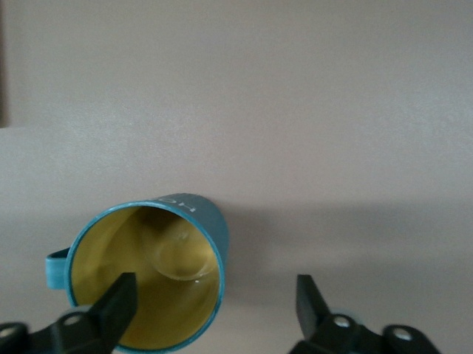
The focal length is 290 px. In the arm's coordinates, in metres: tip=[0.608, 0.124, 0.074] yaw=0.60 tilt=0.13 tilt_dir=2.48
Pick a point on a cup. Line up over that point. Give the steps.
Cup: at (170, 239)
Spot straight below the gripper: (219, 282)
Offset right in the image ~ -0.049 m
Offset up in the image ~ 0.009 m
Image right, in the arm's axes = (cos(yaw), sin(yaw)) = (cos(0.60), sin(0.60)) = (0.825, 0.565)
Image up, in the arm's axes = (-sin(yaw), cos(yaw)) = (-0.565, 0.825)
Move = offset right * image right + offset up * image up = -0.049 * (0.825, 0.565) + 0.009 * (-0.565, 0.825) = (-0.046, -0.020) m
Target = tip + move = (0.608, 0.124) + (-0.046, -0.020) = (0.562, 0.104) m
Length of the move = sqrt((-0.046)**2 + (-0.020)**2) = 0.050 m
Lined up before moving (within 0.02 m)? 0.050 >= 0.02, so no
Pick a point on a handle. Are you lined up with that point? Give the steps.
Handle: at (56, 259)
Spot straight below the gripper: (219, 282)
Offset right in the image ~ -0.093 m
Offset up in the image ~ 0.014 m
Image right, in the arm's axes = (cos(yaw), sin(yaw)) = (cos(0.60), sin(0.60)) = (0.825, 0.565)
Image up, in the arm's axes = (-sin(yaw), cos(yaw)) = (-0.565, 0.825)
Move = offset right * image right + offset up * image up = -0.093 * (0.825, 0.565) + 0.014 * (-0.565, 0.825) = (-0.085, -0.041) m
Target = tip + move = (0.608, 0.124) + (-0.085, -0.041) = (0.523, 0.083) m
Length of the move = sqrt((-0.085)**2 + (-0.041)**2) = 0.094 m
Lined up (within 0.02 m)? 0.094 >= 0.02, so no
